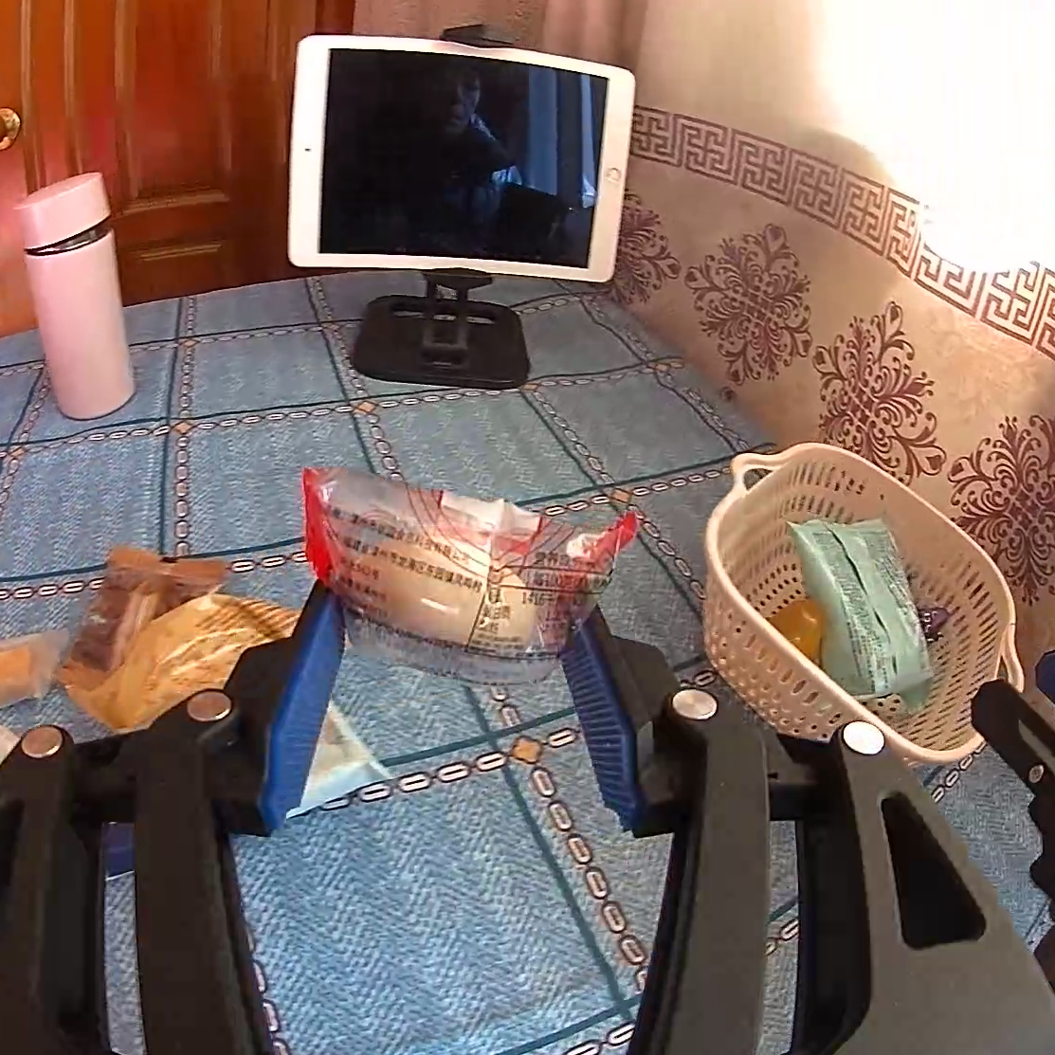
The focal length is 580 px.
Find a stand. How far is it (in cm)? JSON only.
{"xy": [444, 347], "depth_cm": 43.3}
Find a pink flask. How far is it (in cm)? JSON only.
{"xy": [76, 300], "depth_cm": 31.0}
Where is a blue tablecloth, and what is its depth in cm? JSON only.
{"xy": [455, 917], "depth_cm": 15.5}
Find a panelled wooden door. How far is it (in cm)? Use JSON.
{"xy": [151, 57], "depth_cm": 66.8}
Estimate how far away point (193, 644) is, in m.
0.18
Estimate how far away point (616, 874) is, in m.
0.17
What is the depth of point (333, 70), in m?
0.32
